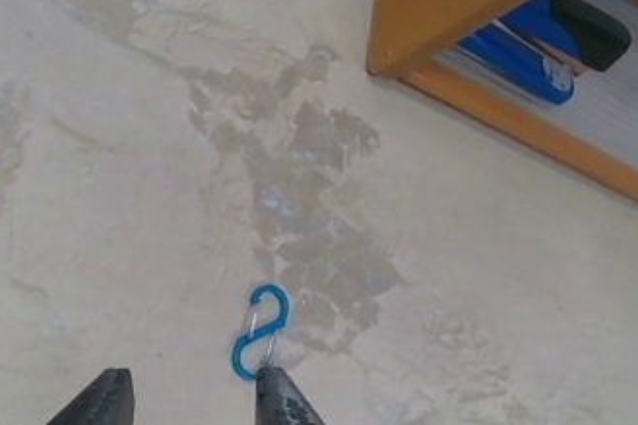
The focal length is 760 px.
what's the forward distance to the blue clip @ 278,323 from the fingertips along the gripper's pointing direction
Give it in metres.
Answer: 0.162 m
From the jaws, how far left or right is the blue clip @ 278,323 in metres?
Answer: right 0.032 m
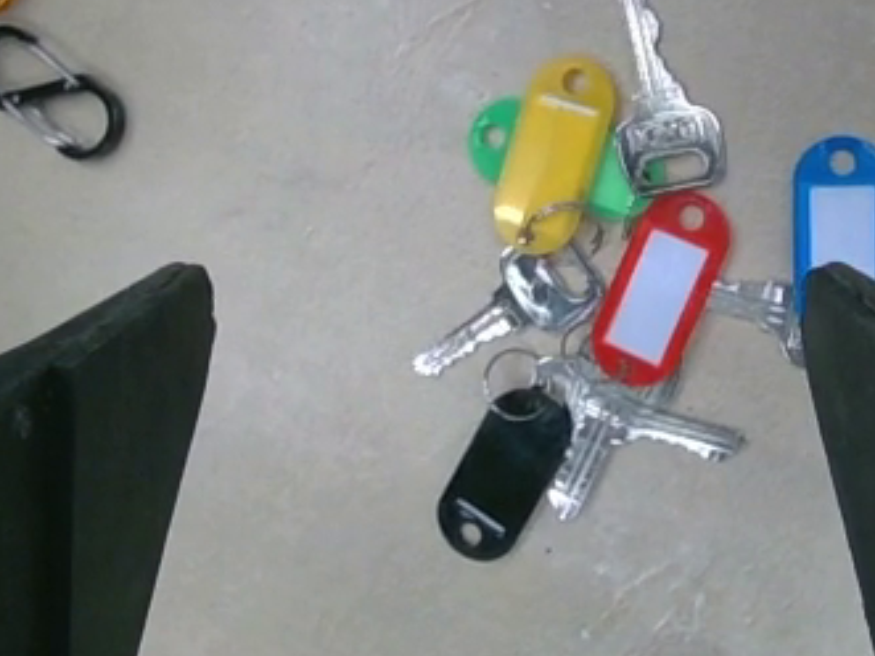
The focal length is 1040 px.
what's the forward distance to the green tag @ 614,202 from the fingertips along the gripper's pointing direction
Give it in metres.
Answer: 0.071 m
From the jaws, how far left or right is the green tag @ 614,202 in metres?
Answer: right 0.026 m
